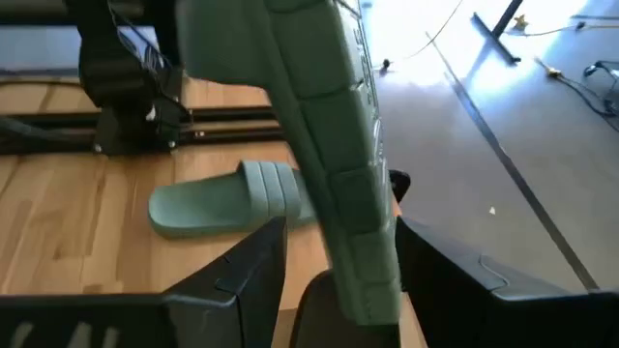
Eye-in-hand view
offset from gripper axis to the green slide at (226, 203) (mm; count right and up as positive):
[-144, -148]
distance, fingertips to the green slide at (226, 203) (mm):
387
